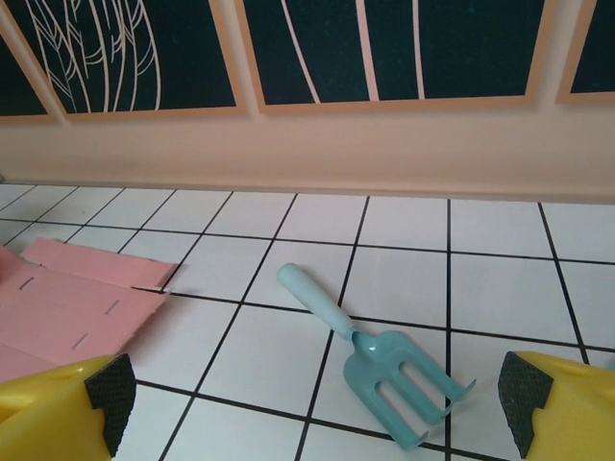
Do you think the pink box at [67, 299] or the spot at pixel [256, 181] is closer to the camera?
pink box at [67, 299]
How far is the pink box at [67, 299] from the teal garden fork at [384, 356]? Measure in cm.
36.0
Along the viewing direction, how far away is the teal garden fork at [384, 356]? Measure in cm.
30.9
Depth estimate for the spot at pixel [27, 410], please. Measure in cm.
6.5
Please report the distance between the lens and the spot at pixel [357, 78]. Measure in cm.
44.7
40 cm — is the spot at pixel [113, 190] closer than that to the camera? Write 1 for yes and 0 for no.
0
